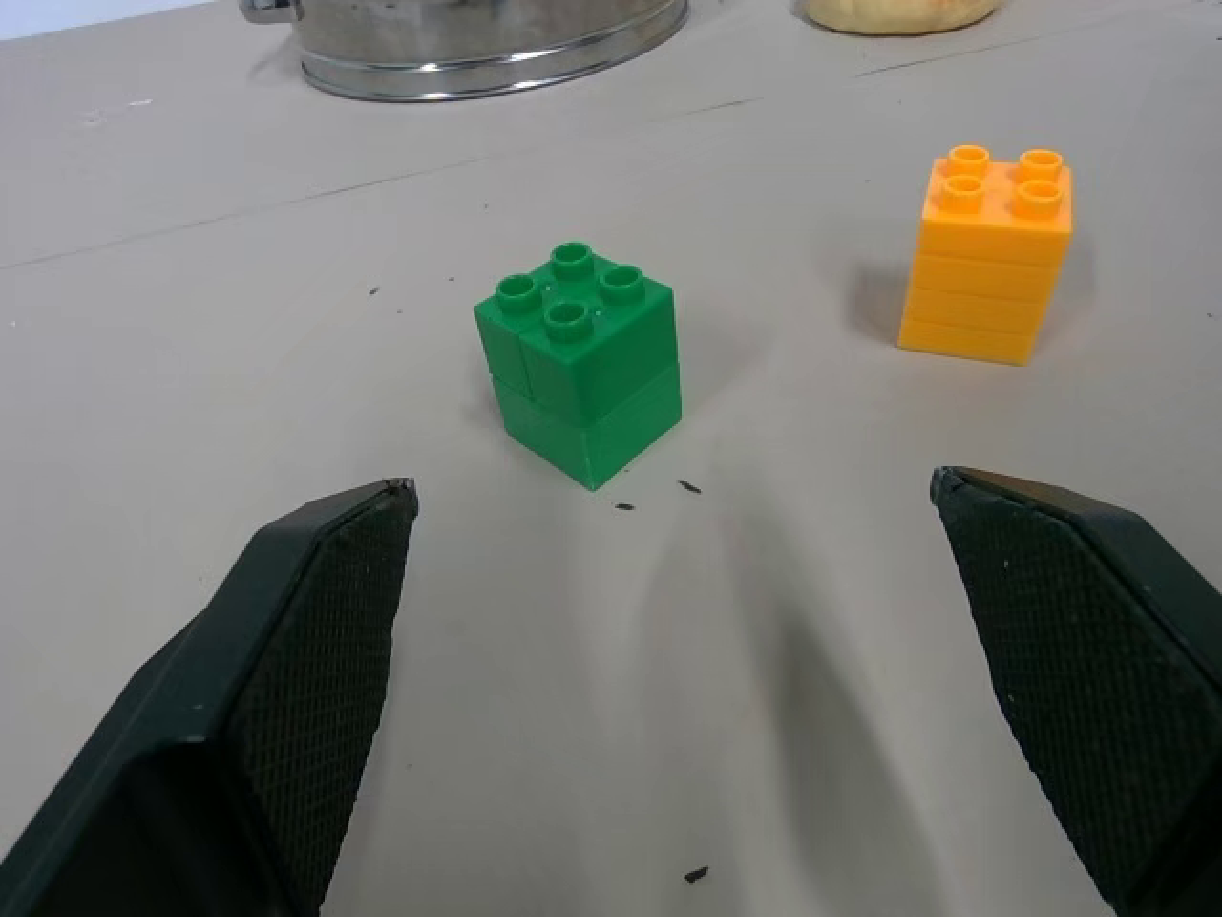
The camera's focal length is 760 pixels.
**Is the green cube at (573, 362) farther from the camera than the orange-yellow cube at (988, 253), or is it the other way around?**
orange-yellow cube

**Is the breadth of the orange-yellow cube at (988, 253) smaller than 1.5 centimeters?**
no

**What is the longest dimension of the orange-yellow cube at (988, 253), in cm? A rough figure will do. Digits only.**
5

